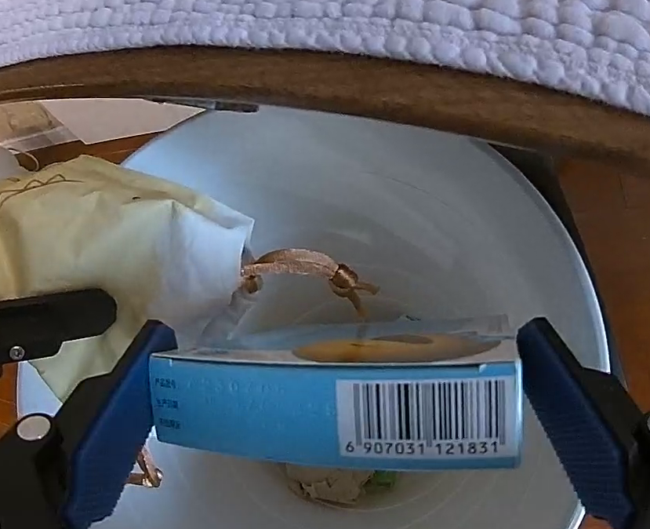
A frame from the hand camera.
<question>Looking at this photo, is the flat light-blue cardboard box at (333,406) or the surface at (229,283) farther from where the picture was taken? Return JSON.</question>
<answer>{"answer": "surface at (229,283)"}</answer>
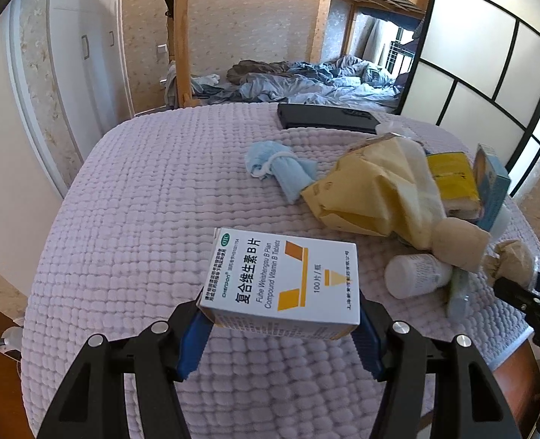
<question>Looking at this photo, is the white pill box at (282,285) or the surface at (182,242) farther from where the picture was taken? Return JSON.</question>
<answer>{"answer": "surface at (182,242)"}</answer>
